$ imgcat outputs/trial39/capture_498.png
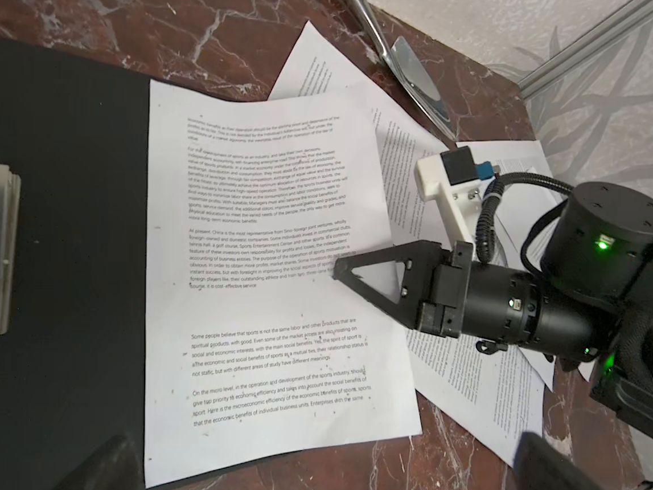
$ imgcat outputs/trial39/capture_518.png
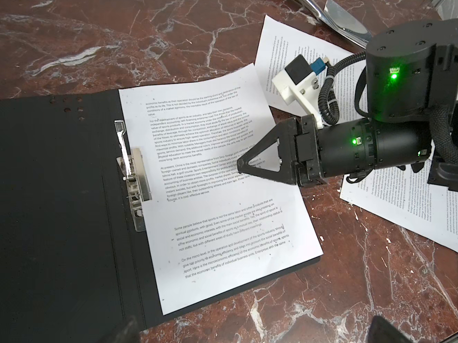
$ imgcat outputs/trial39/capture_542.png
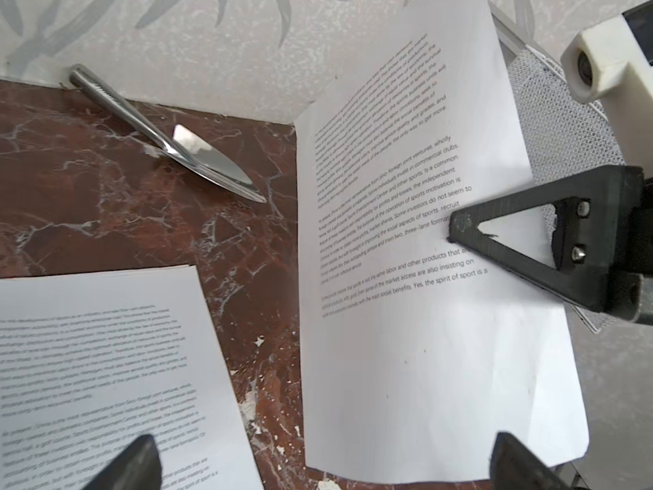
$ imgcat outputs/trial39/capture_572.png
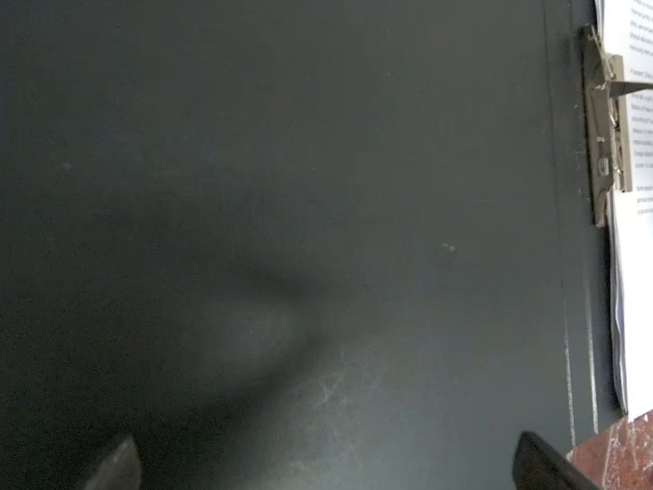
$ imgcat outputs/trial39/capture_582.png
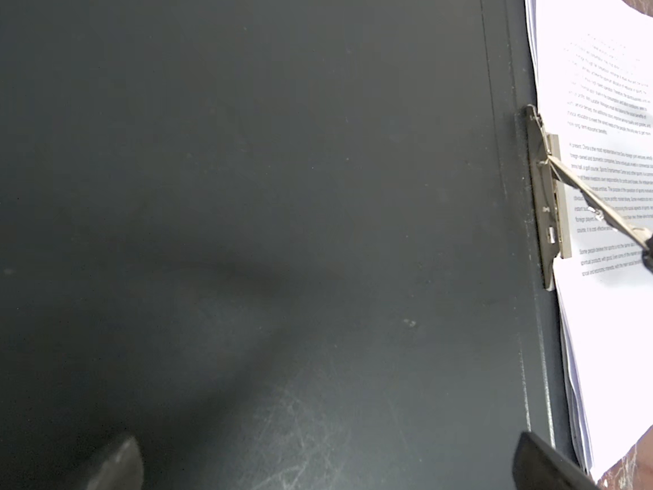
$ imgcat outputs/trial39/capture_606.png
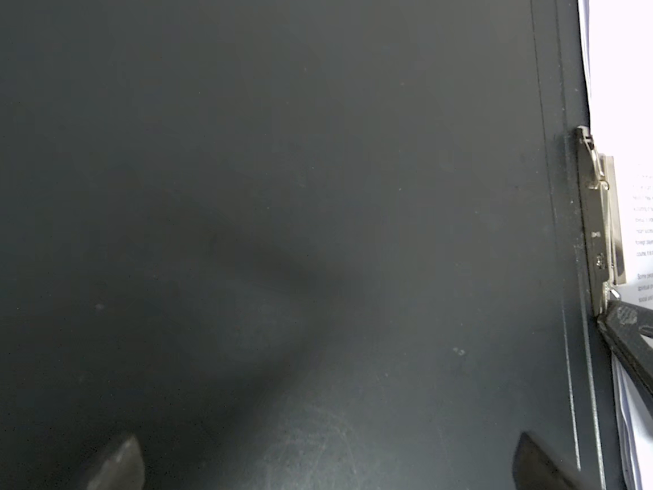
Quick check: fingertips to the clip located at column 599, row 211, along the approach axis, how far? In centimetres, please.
Around 13.1 centimetres to go.

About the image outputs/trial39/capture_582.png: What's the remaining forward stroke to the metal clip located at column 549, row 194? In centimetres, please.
The metal clip located at column 549, row 194: 14.4 centimetres.

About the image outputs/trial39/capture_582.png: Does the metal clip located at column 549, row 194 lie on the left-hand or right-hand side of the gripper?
For the metal clip located at column 549, row 194, it's right.

